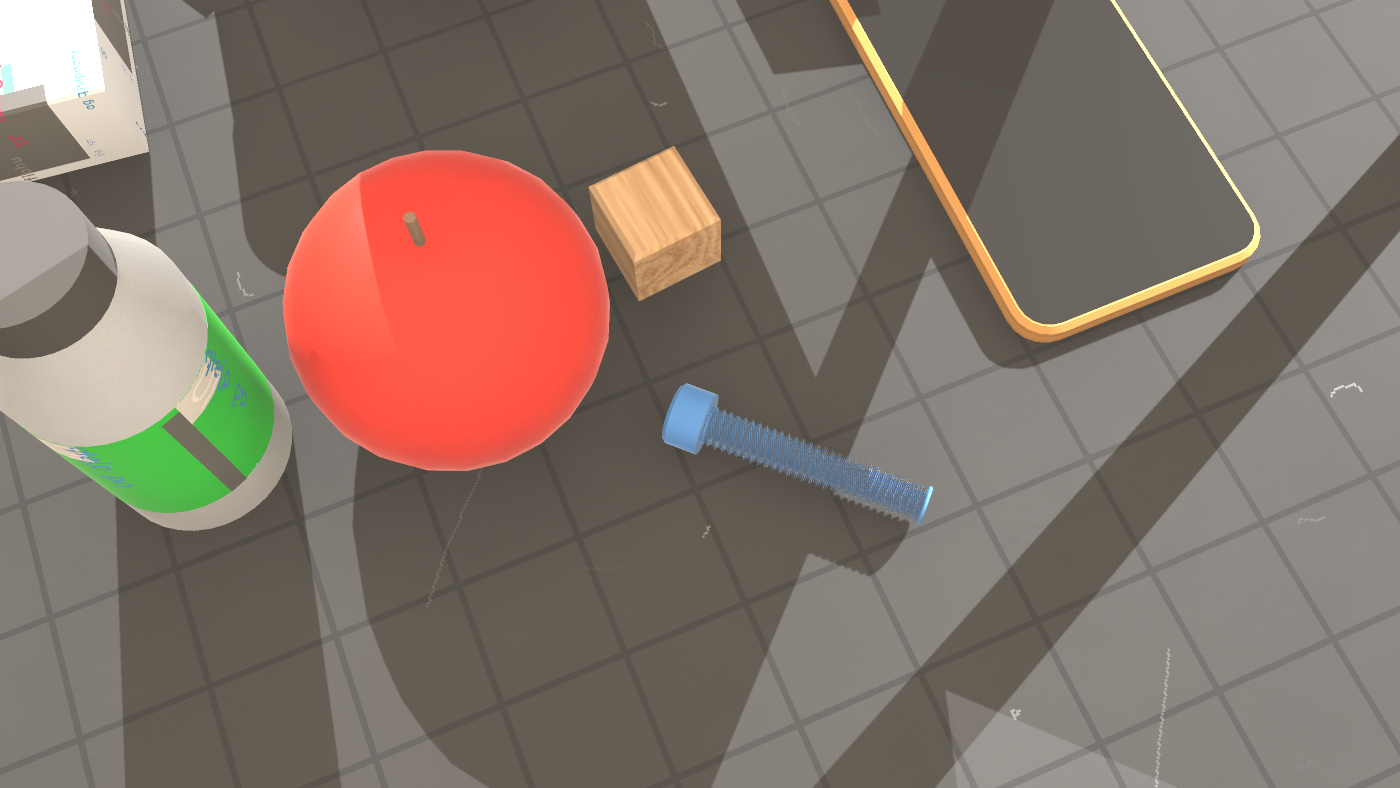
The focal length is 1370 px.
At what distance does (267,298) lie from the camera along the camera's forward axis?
35.5 centimetres

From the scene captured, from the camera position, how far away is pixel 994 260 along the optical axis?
0.347 meters

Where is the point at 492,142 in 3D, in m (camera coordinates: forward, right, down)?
(0.372, -0.056, -0.068)

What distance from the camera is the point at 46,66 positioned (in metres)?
0.347

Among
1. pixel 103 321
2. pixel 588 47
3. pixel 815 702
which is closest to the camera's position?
pixel 103 321

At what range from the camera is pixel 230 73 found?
1.251 ft

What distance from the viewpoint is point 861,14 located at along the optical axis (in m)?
0.376

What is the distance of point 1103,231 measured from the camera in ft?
1.147

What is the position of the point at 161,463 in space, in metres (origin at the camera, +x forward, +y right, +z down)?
(0.291, -0.115, 0.015)

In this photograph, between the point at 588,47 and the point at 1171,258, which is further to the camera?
the point at 588,47

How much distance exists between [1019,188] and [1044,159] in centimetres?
1.1

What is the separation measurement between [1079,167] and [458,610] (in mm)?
194

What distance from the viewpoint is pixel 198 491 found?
31.1 centimetres

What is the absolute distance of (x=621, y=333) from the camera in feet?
1.148

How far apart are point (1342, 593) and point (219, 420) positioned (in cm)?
26.1

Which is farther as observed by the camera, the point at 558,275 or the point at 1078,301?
the point at 1078,301

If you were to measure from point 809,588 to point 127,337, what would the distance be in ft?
0.525
